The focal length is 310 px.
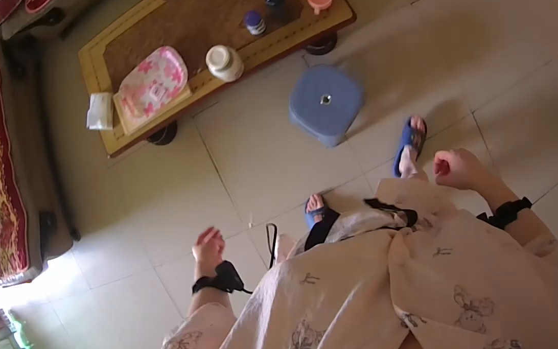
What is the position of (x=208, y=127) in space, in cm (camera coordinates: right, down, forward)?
(-33.1, -21.3, 143.0)

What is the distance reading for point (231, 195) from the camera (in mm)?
1450

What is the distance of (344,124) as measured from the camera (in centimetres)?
117.8

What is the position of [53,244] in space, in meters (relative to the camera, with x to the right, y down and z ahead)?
(-1.219, 0.425, 1.364)

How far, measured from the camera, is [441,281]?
22.2 centimetres

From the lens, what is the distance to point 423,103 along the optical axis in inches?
48.68

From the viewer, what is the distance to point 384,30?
1.277 meters

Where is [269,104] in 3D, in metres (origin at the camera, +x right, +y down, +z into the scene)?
(-0.041, -0.307, 1.367)

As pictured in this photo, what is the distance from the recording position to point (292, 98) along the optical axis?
112.8cm

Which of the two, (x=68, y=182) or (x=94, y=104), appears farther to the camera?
(x=68, y=182)

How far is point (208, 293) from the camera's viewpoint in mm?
523

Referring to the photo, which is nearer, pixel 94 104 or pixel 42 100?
pixel 94 104

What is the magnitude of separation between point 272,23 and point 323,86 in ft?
0.941

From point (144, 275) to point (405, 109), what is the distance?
1560 millimetres

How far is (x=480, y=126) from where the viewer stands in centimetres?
122.9

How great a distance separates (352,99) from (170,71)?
0.679m

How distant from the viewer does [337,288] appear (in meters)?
0.267

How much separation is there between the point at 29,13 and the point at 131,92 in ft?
3.200

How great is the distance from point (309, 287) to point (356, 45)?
1264 mm

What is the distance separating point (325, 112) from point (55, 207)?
1.541 m
